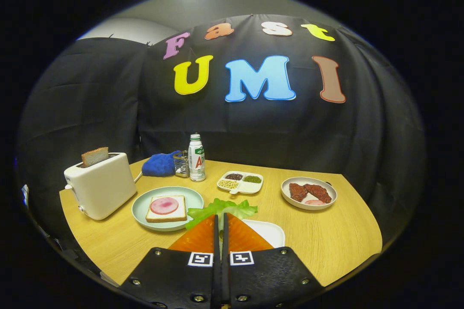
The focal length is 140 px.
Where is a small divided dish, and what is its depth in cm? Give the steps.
Pixel: (240, 182)
Opposite edges: (218, 180), (261, 185)
Size in pixels = sqrt((261 - 218)^2 + (185 - 180)^2) = 43 px
Actual size: about 16.5 cm
Distance = focal length * actual size / size in pixels = 140 * 16.5 / 43 = 53.7 cm
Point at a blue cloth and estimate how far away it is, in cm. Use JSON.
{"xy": [160, 165], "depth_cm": 60.4}
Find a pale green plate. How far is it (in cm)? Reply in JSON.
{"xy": [196, 198], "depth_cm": 40.0}
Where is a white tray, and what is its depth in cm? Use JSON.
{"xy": [271, 231], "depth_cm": 26.5}
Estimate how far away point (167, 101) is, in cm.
85.0
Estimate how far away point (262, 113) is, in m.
0.61
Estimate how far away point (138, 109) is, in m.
1.01
